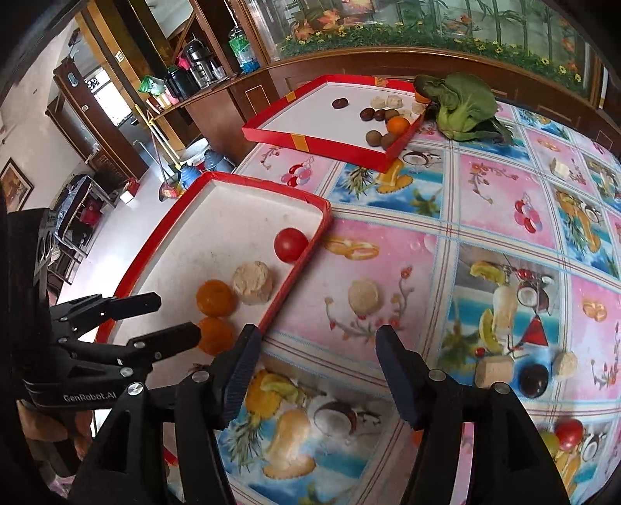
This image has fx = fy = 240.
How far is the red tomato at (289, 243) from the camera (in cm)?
21.9
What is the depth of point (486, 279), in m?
0.173
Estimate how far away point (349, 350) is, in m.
0.180
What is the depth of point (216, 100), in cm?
104.3
